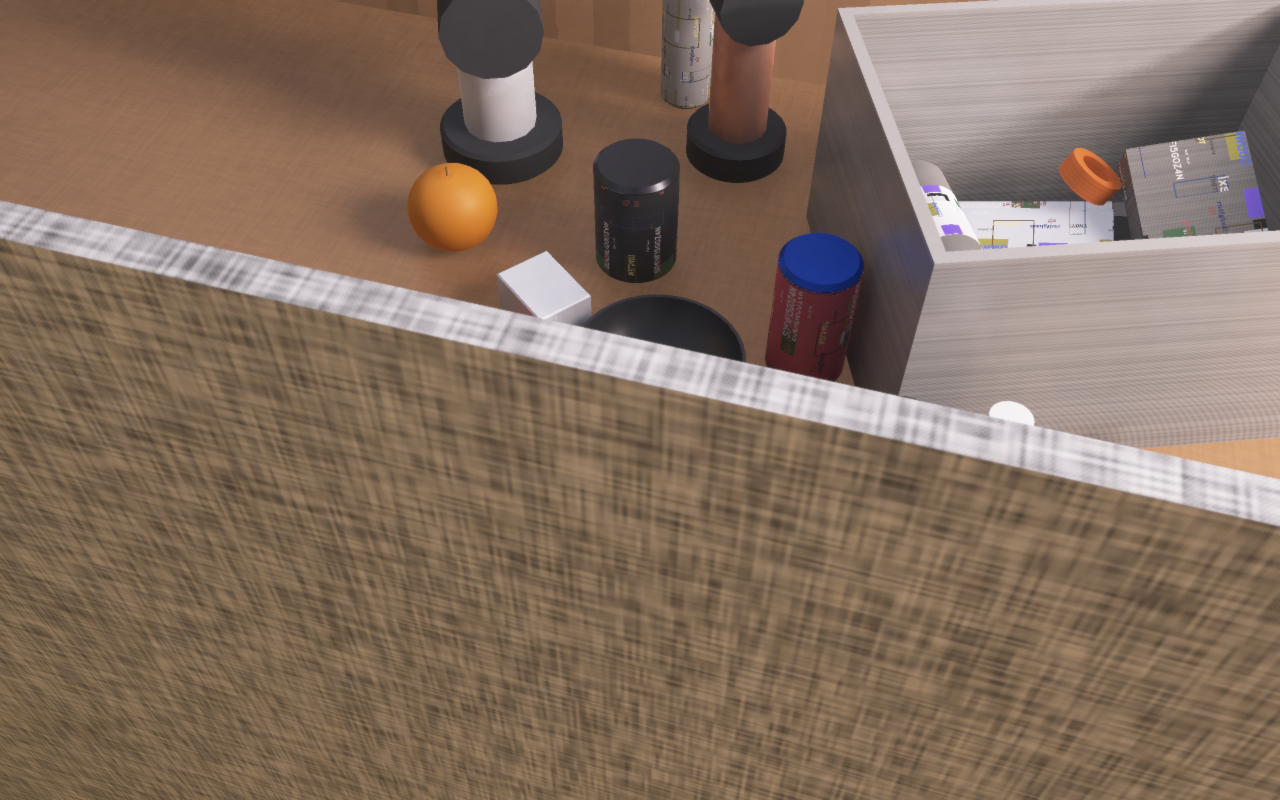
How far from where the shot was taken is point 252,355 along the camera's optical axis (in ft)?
1.56

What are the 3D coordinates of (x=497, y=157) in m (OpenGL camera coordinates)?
(-0.136, 0.231, -1.101)

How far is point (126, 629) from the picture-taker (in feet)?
2.48

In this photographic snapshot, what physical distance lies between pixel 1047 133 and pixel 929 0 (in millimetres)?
418

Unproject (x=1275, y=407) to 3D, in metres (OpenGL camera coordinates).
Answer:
(0.495, -0.006, -0.899)

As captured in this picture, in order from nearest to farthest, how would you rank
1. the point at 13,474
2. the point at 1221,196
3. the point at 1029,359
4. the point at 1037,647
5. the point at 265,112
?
the point at 1037,647, the point at 13,474, the point at 1029,359, the point at 1221,196, the point at 265,112

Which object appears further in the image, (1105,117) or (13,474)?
(1105,117)

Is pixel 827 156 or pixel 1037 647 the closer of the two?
pixel 1037 647

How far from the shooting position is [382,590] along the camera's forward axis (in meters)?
0.60

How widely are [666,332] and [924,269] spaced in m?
0.28

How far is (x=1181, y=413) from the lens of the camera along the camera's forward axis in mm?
893

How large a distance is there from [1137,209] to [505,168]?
22.29 inches

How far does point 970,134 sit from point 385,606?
2.269 ft

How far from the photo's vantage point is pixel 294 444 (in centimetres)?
51.9

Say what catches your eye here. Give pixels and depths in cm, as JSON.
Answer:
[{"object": "block", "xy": [543, 291], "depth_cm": 97.0}]

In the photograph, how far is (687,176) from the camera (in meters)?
1.14

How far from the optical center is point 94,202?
1108mm

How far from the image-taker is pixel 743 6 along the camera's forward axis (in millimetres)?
987
